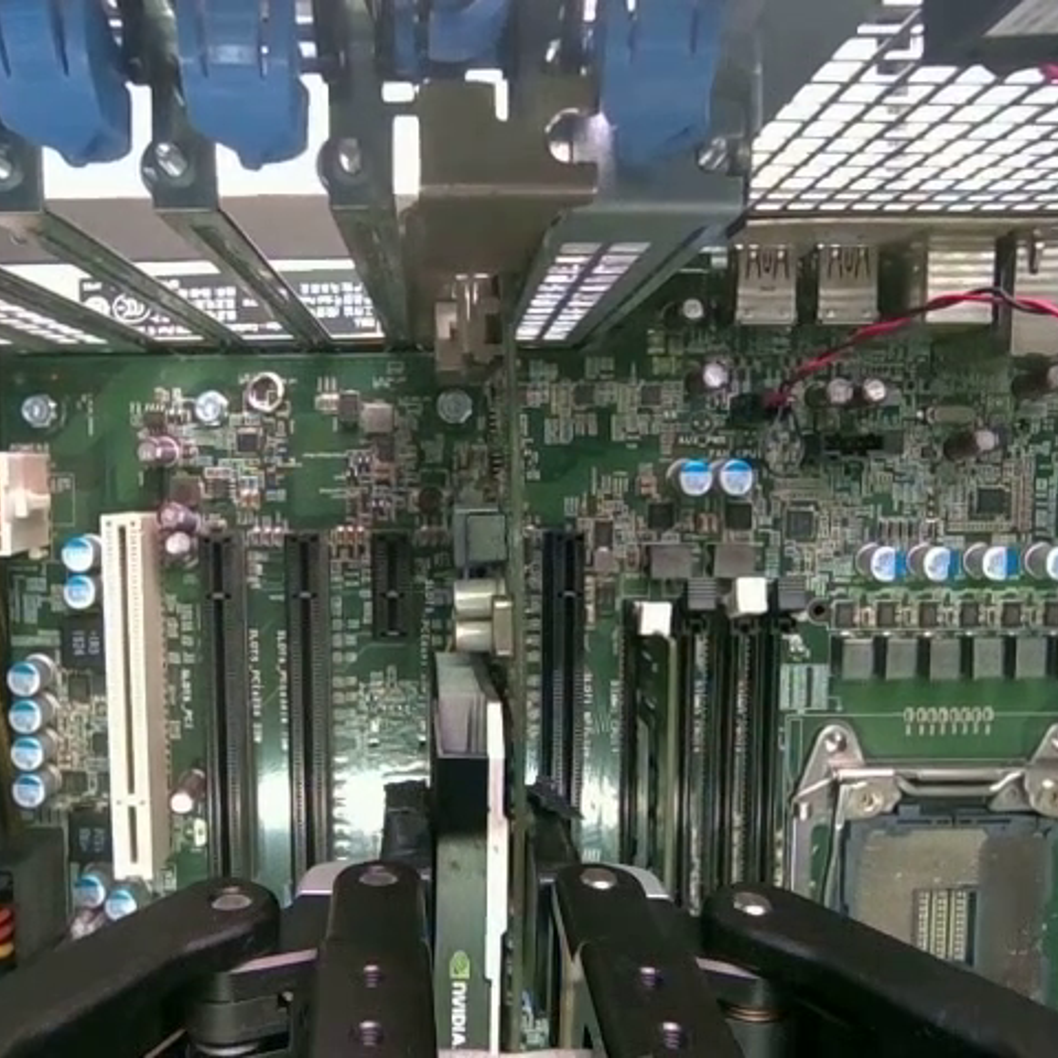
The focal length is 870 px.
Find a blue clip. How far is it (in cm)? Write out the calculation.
Pixel: (250, 80)
Opposite edges: (183, 87), (301, 78)
Size in pixels = √((301 − 183)² + (87 − 78)²) = 118 px
Real size ≈ 1.2 cm
Depth = focal length × real size / size in pixels = 870 × 1.2 / 118 = 8.8 cm
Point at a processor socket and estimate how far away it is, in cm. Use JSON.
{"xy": [933, 873], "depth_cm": 21.2}
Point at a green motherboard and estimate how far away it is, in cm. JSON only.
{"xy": [719, 571], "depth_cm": 20.8}
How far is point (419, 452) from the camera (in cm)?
21.0
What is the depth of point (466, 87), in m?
0.096
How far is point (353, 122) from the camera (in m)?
0.096
